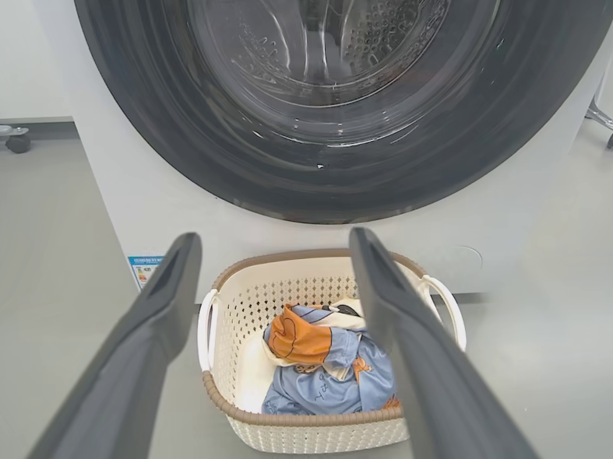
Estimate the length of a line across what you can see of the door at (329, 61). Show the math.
Physical size: about 47.1 cm
Edges: (95, 61), (589, 61)
Size in pixels = 589 - 95 = 494 px
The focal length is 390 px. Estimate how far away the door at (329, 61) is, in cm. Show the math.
Depth = focal length * physical size / size in pixels = 390 * 47.1 / 494 = 37.2 cm
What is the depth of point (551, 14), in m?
0.341
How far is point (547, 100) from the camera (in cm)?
37.5
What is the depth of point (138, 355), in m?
0.074
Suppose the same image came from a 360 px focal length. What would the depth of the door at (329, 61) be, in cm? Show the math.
Depth = focal length * physical size / size in pixels = 360 * 47.1 / 494 = 34.3 cm
